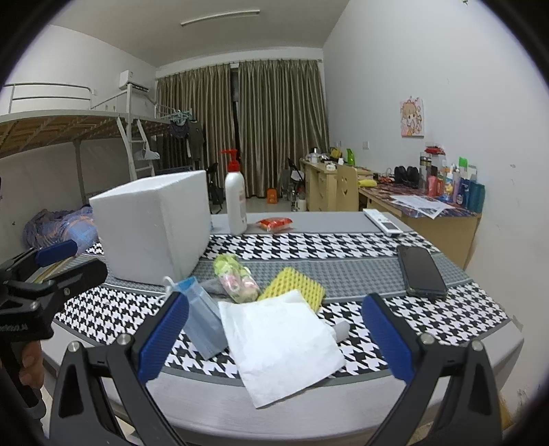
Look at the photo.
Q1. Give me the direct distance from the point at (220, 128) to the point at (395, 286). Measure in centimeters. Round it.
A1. 402

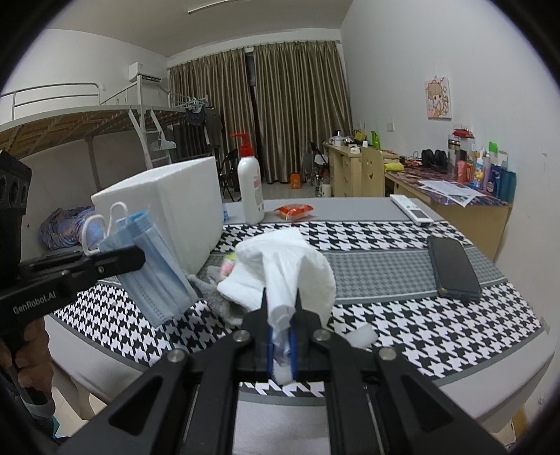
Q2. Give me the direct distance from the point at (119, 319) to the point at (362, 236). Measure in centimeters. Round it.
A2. 43

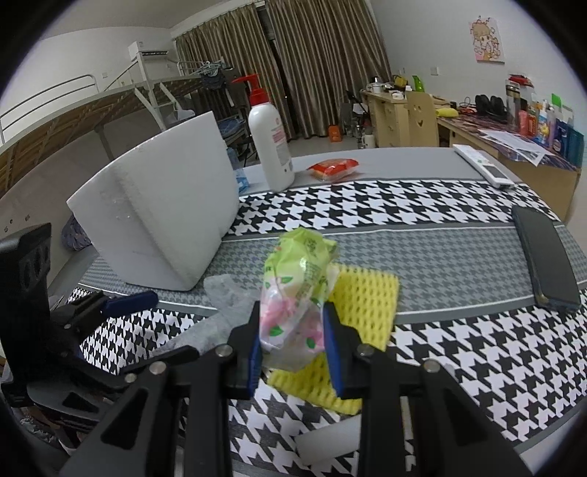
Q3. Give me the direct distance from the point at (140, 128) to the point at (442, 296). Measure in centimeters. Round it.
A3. 348

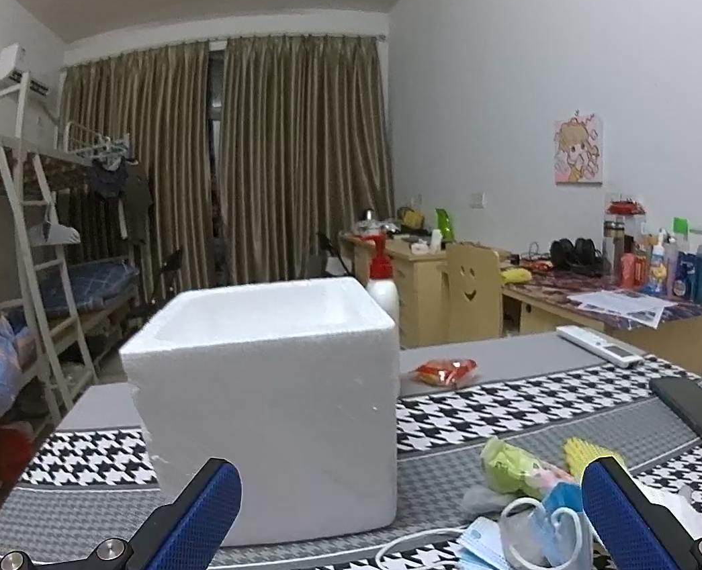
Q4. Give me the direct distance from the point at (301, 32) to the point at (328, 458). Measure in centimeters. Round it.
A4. 435

